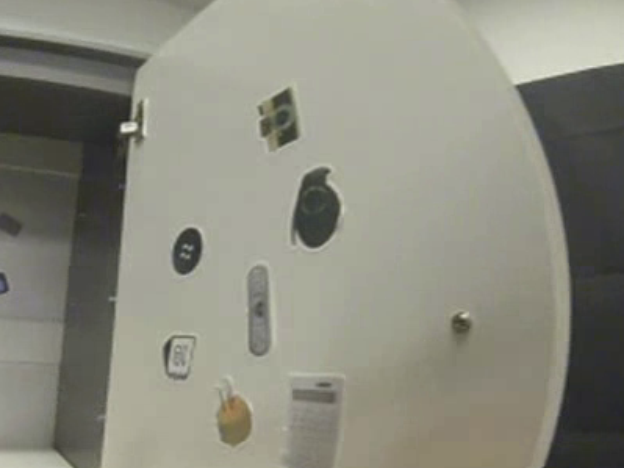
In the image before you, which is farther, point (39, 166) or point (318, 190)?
point (39, 166)

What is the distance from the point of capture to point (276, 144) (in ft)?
0.944

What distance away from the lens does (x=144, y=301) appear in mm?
399

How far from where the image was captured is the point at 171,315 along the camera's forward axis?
352mm

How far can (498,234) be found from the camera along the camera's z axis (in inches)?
6.79

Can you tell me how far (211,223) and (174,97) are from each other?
0.544 ft

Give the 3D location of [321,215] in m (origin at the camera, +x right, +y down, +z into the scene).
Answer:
(0.005, -0.010, 0.247)

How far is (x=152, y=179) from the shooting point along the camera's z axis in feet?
1.417

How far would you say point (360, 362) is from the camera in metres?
0.207

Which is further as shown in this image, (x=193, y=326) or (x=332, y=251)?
(x=193, y=326)

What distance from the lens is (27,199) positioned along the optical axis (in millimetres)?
757

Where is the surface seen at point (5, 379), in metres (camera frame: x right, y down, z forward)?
(-0.479, 0.262, 0.648)

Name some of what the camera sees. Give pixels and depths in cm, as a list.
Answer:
- cabinet door (344,320): 21.9 cm

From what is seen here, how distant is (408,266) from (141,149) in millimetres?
353

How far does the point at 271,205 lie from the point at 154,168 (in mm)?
197

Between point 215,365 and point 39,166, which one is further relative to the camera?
point 39,166

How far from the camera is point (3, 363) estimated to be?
65.4 cm

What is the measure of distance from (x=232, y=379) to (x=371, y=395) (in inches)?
4.25
